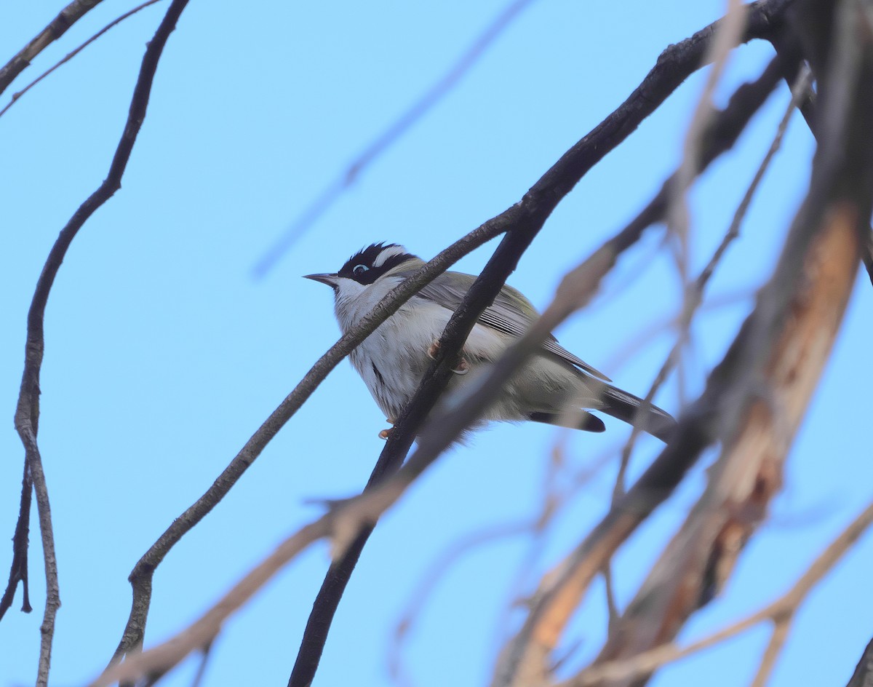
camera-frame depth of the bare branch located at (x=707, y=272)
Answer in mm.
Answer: 422mm
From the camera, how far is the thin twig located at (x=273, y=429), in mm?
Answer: 540mm
